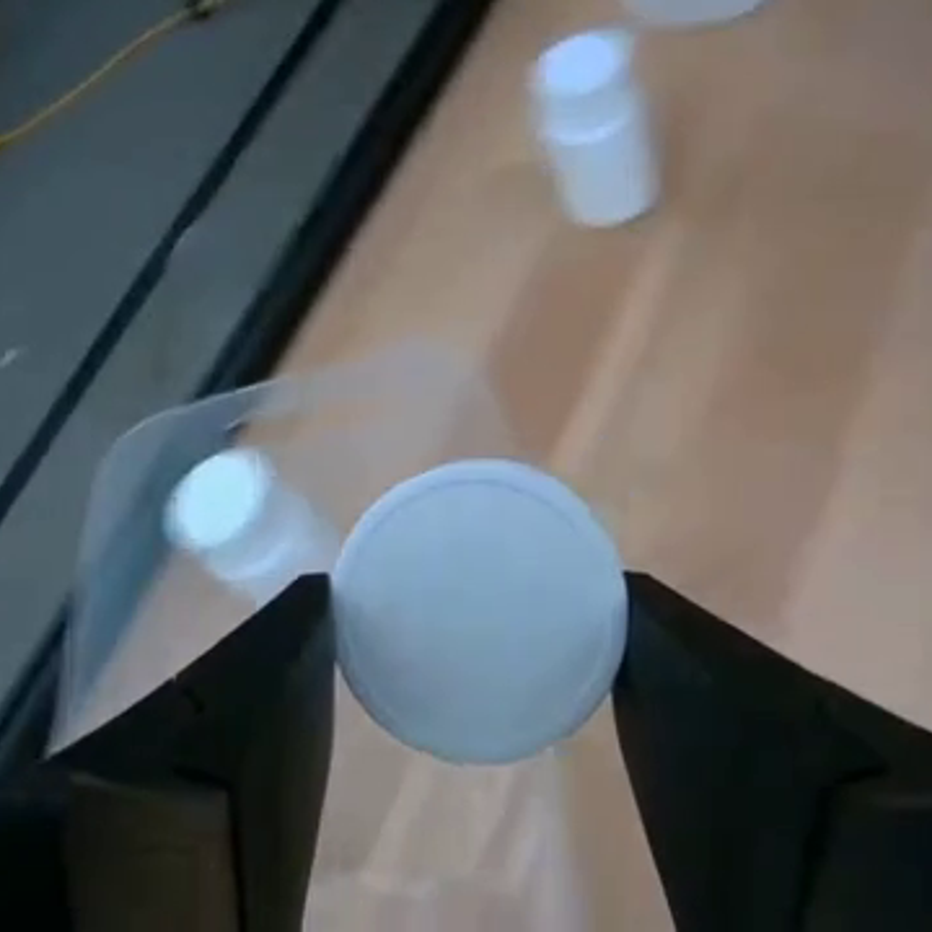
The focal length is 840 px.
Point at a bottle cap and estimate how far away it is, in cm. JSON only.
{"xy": [583, 91], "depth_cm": 30.7}
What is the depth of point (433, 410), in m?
0.34
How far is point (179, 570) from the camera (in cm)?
35.3
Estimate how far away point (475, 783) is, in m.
0.27
